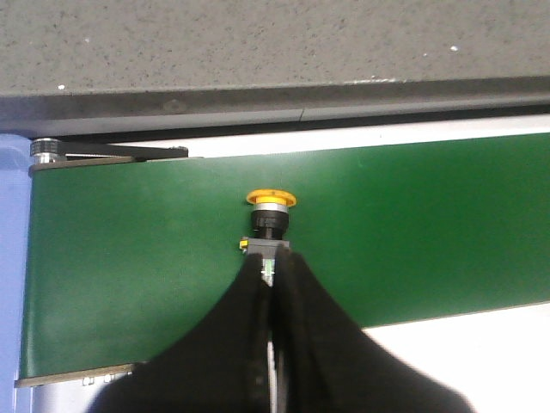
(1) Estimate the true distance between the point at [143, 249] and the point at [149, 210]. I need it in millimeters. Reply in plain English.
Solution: Close to 30 mm.
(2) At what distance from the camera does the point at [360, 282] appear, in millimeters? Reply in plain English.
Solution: Roughly 329 mm.
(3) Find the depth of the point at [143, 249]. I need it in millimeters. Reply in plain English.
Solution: It's about 319 mm away.
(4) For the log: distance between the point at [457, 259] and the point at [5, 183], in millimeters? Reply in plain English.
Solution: About 402 mm.
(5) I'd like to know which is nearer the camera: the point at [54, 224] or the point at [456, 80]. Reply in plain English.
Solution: The point at [54, 224] is closer to the camera.
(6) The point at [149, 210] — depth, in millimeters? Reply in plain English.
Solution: Roughly 330 mm from the viewpoint.
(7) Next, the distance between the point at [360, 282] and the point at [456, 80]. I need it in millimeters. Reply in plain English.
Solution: About 202 mm.
